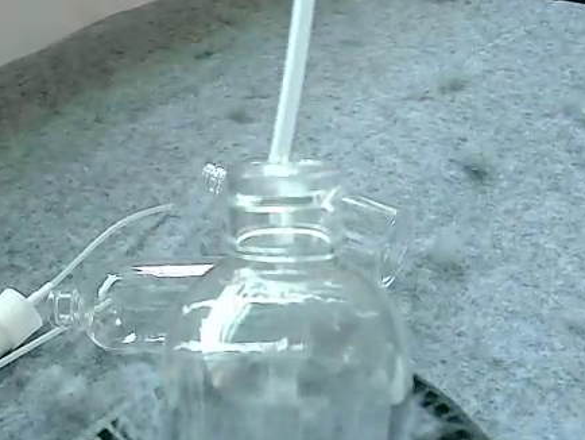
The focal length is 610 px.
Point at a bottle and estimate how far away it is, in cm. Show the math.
Pixel: (286, 375)
Edge pixels: (166, 393), (407, 393)
Span in the image = 407 − 166 = 241 px
True span ≈ 4.0 cm
Distance from the camera = focal length × true span / span in the image = 610 × 4.0 / 241 = 10.1 cm
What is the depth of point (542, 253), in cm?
29.6
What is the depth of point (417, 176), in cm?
34.8
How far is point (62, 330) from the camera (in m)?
0.280
